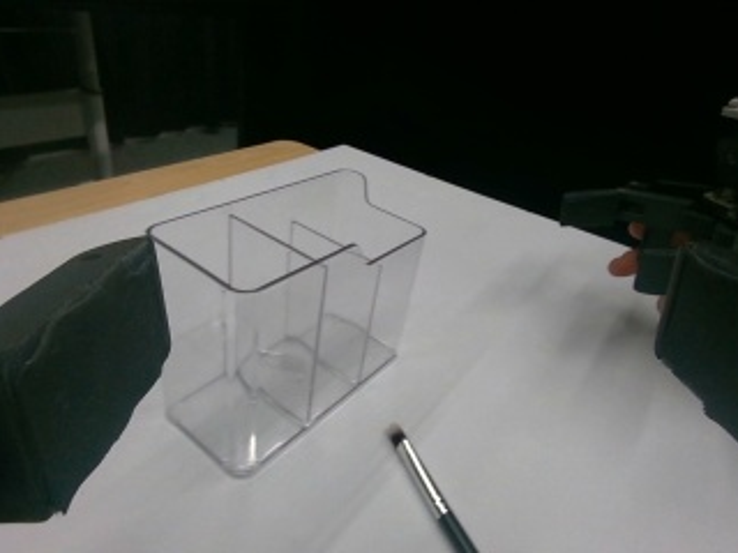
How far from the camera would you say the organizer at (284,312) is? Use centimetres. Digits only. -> 19.2
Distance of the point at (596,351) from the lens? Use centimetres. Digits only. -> 34.6
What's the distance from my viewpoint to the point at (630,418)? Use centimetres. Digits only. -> 29.2
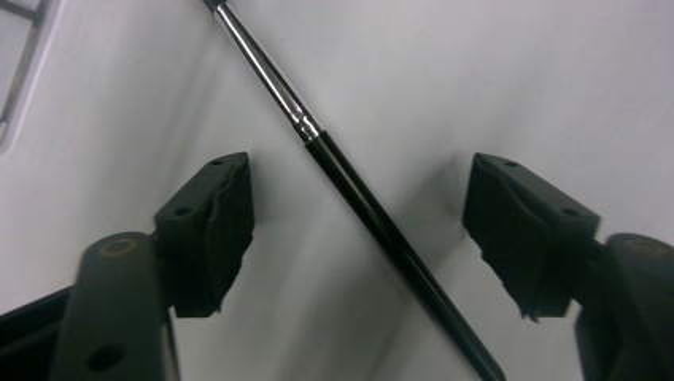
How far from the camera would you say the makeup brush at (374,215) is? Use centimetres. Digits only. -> 10.6
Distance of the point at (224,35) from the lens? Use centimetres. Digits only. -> 9.8
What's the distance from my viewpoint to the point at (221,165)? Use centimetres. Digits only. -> 8.7
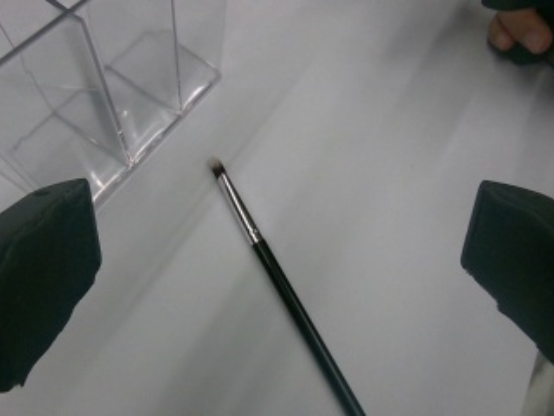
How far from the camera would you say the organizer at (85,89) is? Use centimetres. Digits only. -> 13.0
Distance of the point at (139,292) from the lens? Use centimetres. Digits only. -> 17.6
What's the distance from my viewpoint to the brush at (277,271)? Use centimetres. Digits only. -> 18.9
